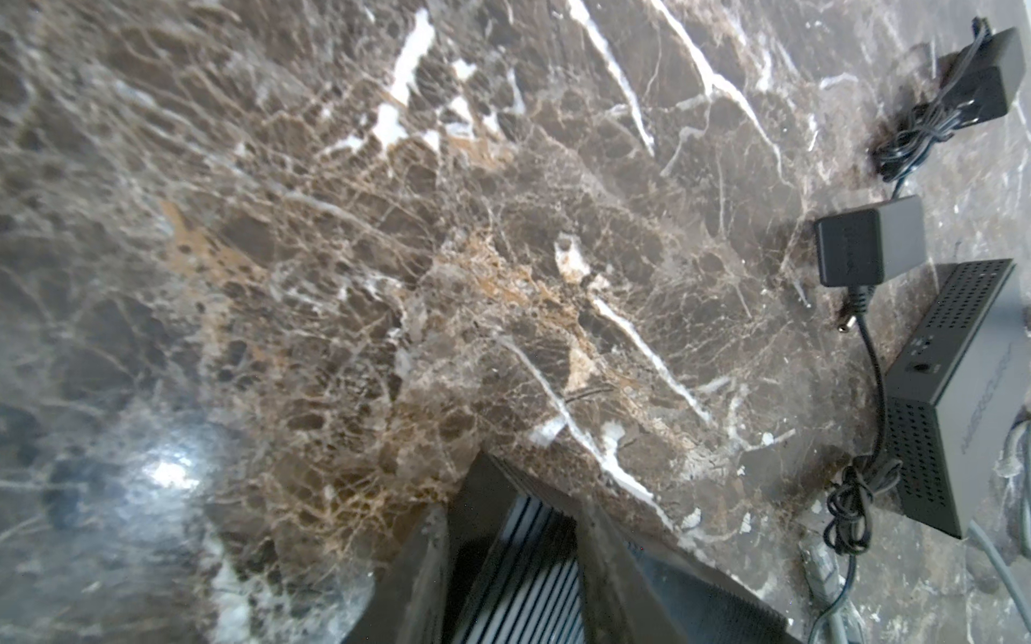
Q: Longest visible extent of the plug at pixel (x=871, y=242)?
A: 5.3 centimetres
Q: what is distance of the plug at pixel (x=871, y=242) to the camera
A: 17.1 centimetres
